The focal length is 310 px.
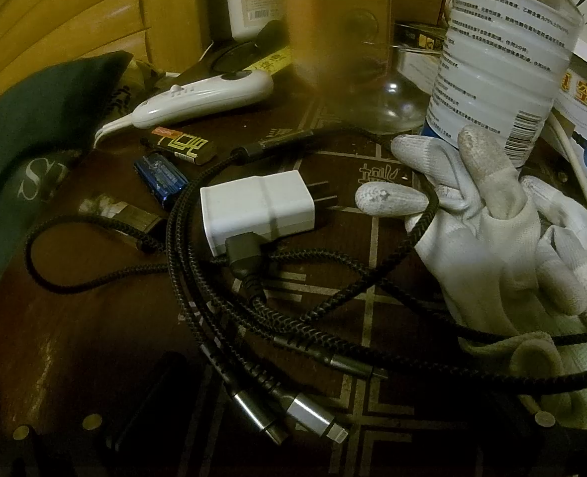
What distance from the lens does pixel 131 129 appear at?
9.01 inches

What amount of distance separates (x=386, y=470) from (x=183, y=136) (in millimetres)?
207

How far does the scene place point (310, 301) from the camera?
10.8 cm

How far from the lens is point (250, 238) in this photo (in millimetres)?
114

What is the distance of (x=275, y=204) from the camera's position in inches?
4.61

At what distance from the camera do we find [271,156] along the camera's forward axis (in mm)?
162

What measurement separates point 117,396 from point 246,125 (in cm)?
17.3

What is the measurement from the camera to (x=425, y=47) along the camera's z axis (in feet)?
0.439

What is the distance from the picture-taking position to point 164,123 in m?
0.206

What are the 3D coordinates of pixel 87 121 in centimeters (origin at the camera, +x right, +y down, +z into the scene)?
(-20.6, -12.2, 23.8)

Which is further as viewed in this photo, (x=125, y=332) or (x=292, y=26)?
(x=292, y=26)

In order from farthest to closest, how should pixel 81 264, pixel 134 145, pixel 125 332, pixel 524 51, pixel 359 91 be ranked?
pixel 134 145, pixel 359 91, pixel 81 264, pixel 125 332, pixel 524 51

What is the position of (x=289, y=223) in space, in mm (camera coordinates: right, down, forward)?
(-1, -6, 120)

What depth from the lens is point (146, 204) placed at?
6.33 inches

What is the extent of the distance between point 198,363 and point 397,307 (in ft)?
0.243

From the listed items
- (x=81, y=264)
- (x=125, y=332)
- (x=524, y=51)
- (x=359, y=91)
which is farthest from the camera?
(x=359, y=91)

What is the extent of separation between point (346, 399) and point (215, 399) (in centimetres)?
4.3

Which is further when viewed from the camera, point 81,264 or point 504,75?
point 81,264

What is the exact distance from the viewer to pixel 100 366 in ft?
0.327

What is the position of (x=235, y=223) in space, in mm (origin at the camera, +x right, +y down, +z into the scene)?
(-22, -6, 114)

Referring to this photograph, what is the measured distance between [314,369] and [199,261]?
6.1 cm

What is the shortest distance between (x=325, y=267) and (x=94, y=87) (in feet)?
0.980

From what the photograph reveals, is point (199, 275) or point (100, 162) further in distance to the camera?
point (100, 162)
